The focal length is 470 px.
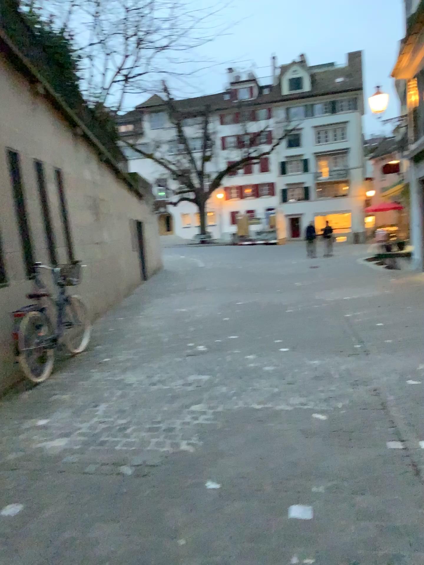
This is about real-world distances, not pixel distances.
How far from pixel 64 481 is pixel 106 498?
33 centimetres

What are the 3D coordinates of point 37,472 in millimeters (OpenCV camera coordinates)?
(-1026, 1160, 2773)

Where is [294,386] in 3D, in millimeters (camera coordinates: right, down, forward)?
(732, 974, 4152)

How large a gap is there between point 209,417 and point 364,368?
1.82 metres

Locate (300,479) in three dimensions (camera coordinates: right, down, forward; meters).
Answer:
(0.50, 1.13, 2.62)

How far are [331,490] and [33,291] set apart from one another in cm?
353

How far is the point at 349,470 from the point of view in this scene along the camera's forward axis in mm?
2703

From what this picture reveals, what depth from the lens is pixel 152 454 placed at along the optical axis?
2967 millimetres

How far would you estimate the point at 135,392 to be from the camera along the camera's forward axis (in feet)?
13.5

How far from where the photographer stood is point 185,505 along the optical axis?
240 centimetres

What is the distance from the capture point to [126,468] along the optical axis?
2.81m

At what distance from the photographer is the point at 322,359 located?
191 inches

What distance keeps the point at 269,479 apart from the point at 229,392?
1426 mm

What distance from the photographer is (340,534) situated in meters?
2.14

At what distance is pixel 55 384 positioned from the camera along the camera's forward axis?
4.44 metres

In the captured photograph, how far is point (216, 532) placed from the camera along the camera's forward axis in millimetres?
2182
